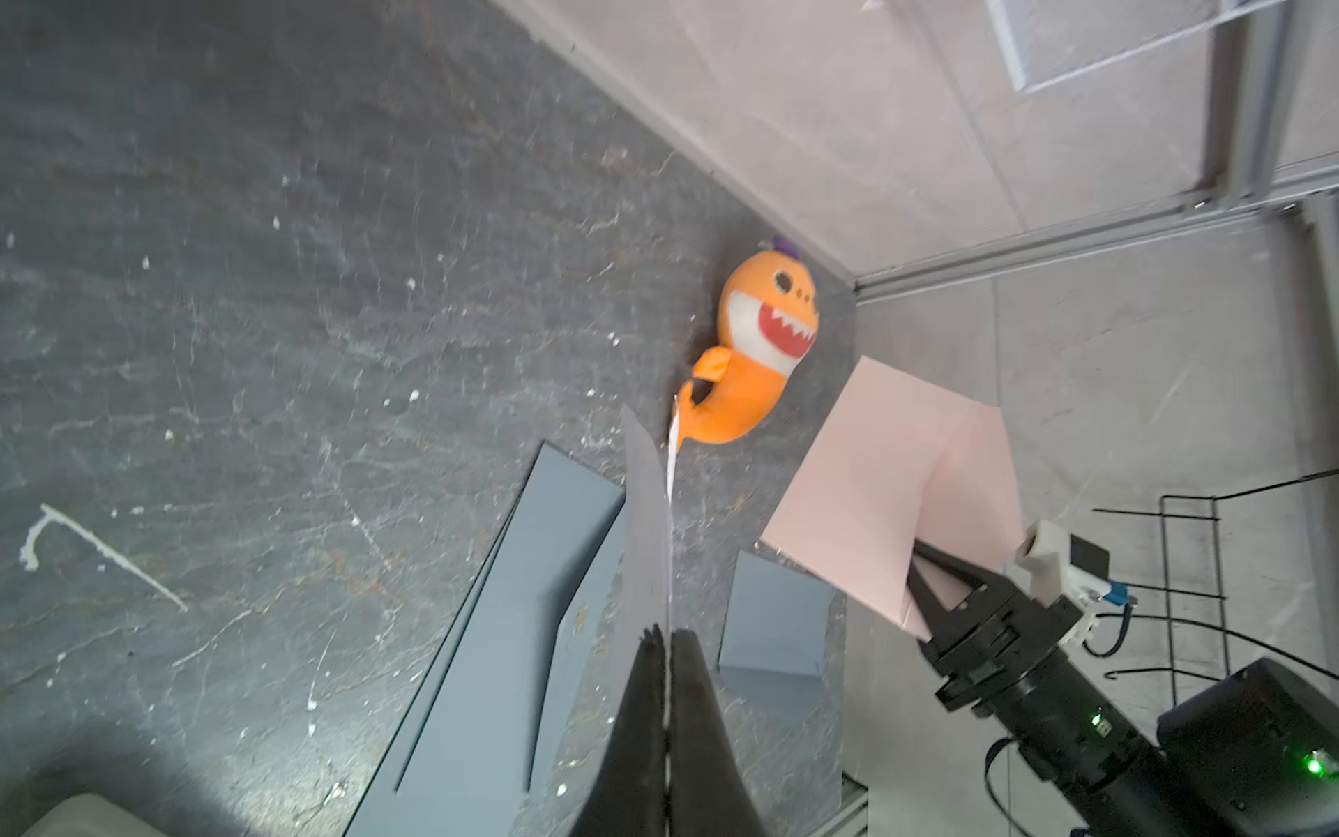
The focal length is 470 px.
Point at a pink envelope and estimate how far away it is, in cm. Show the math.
Pixel: (870, 479)
Opposite edges: (857, 600), (970, 399)
Span in the image = sqrt((970 - 857)^2 + (600 - 399)^2) = 231 px
Actual span ≈ 17.6 cm
Distance from the camera = focal length * actual span / span in the image = 470 * 17.6 / 231 = 35.8 cm
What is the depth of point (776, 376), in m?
0.47
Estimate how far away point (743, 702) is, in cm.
51.3
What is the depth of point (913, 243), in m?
0.70
